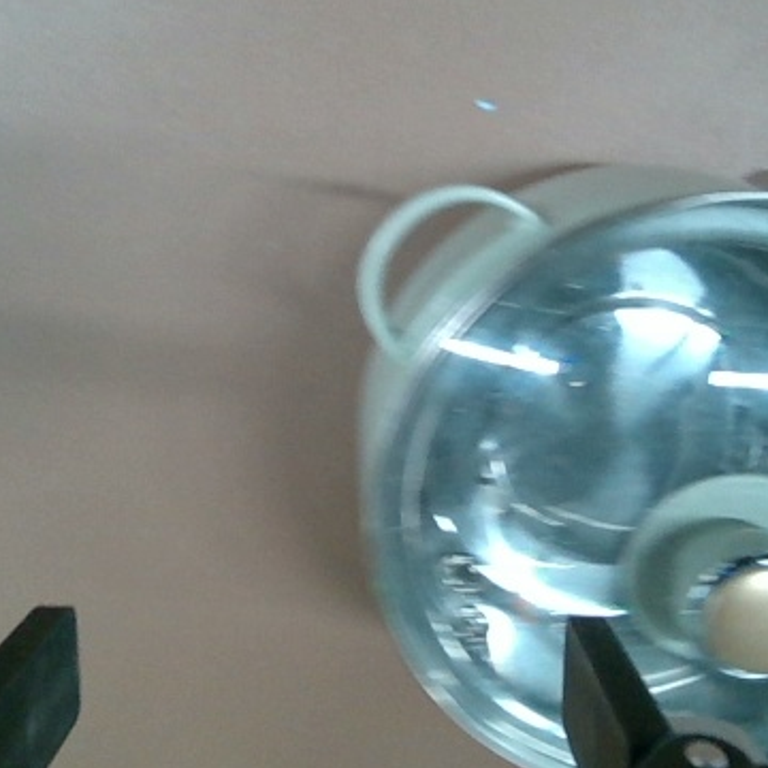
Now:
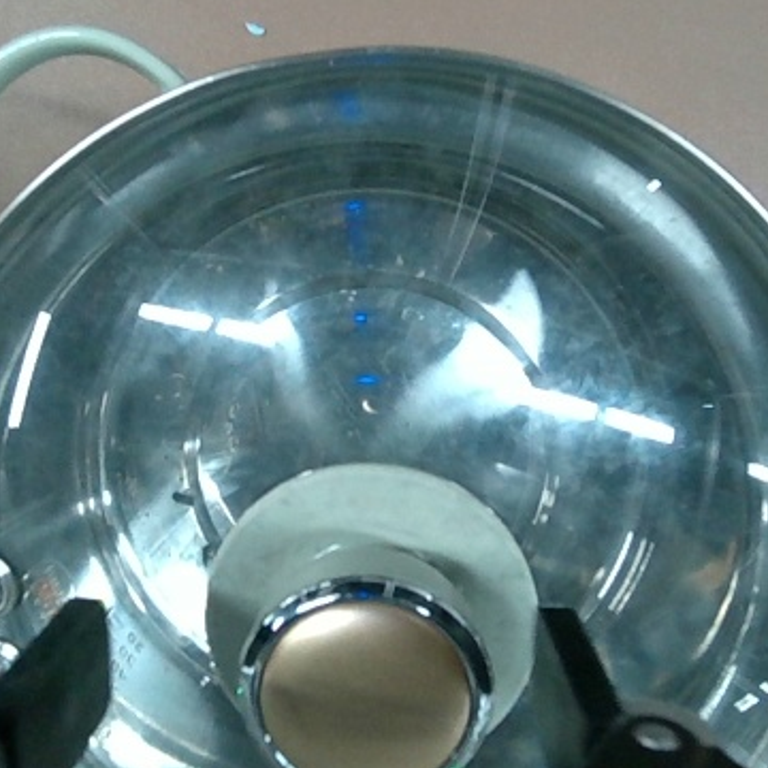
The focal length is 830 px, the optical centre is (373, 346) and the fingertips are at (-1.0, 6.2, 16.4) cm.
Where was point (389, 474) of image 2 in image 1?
[742, 480]
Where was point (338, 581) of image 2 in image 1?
[752, 556]
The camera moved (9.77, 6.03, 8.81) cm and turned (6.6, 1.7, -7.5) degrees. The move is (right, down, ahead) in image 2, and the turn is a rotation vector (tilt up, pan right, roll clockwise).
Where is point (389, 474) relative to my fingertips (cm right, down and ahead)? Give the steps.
Match in image 1: (742, 480)
Lens distortion: small
Without the rotation = (742, 480) rotated by (-6.6, -1.7, 7.5) degrees = (696, 625)
Disparity in x = 696 − 389 = 307 px
Pixels from centre = 696 − 373 = 323 px
Depth = (focal length × move right − pixels from centre × move ahead) / disparity = (830 × 9.77 − 323 × 8.81) / 307 = (8109.1 − 2845.63) / 307 = 5263.47 / 307 = 17.1 cm
Right of the camera = (x − centre x) × depth / focal length = (389 − 373) × 17.1 / 830 = 0.3 cm
Down from the camera = (y − centre y) × depth / focal length = (474 − 346) × 17.1 / 830 = 2.6 cm
From the fingertips = (right, down, depth) − fingertips = (0.3, 2.6, 17.1) − (-1.0, 6.2, 16.4) = (1.3, -3.6, 0.7) cm
Would the fingertips close on that exact spot? no
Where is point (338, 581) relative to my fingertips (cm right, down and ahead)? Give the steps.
Match in image 1: (752, 556)
Lens distortion: small
Without the rotation = (752, 556) rotated by (-6.6, -1.7, 7.5) degrees = (700, 706)
Disparity in x = 700 − 338 = 362 px
Pixels from centre = 700 − 373 = 327 px
Depth = (focal length × move right − pixels from centre × move ahead) / disparity = (830 × 9.77 − 327 × 8.81) / 362 = (8109.1 − 2880.87) / 362 = 5228.23 / 362 = 14.4 cm
Right of the camera = (x − centre x) × depth / focal length = (338 − 373) × 14.4 / 830 = -0.6 cm
Down from the camera = (y − centre y) × depth / focal length = (581 − 346) × 14.4 / 830 = 4.1 cm
From the fingertips = (right, down, depth) − fingertips = (-0.6, 4.1, 14.4) − (-1.0, 6.2, 16.4) = (0.4, -2.1, -2.0) cm
Would the fingertips close on that exact spot? no
